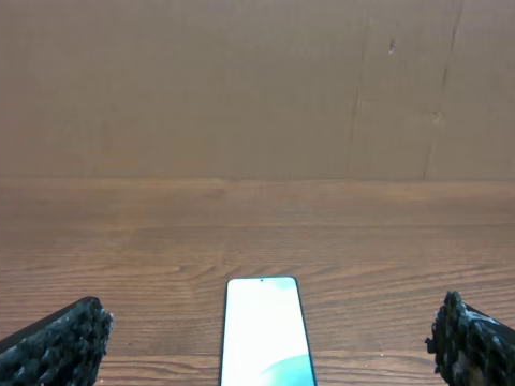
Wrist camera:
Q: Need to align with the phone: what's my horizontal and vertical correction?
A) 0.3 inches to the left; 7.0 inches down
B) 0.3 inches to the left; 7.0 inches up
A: A
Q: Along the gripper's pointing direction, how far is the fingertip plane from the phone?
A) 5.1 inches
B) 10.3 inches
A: A
